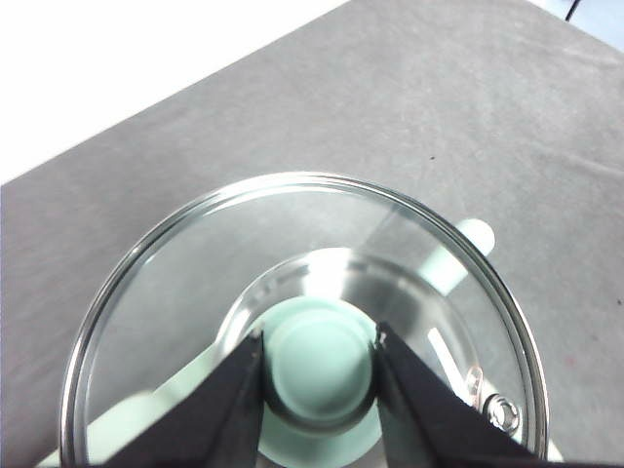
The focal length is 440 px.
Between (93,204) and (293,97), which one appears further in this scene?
(293,97)

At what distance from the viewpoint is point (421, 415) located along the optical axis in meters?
0.078

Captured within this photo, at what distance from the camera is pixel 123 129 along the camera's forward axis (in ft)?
1.725

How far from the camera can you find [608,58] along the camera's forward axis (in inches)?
25.38

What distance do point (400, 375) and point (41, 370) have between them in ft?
1.295

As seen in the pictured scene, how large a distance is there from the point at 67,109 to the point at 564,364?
562 millimetres

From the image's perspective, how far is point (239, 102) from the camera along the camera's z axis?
0.556 metres

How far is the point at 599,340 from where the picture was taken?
0.422m

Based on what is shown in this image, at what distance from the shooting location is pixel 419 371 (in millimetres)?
92

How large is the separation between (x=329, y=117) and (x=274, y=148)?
8.5 cm

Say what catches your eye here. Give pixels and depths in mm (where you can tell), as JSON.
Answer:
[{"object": "glass lid", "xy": [293, 323]}, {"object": "mint-green knob", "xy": [321, 360], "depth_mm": 108}]

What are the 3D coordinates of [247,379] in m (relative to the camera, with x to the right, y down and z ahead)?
(-0.015, 0.031, 0.095)

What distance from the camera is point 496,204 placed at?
50.0 centimetres

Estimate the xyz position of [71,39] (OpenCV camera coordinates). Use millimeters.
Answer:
(-242, -191, 434)

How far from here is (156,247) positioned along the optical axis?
161mm

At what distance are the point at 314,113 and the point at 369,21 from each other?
0.699ft

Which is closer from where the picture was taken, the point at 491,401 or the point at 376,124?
the point at 491,401

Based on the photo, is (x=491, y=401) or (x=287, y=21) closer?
(x=491, y=401)
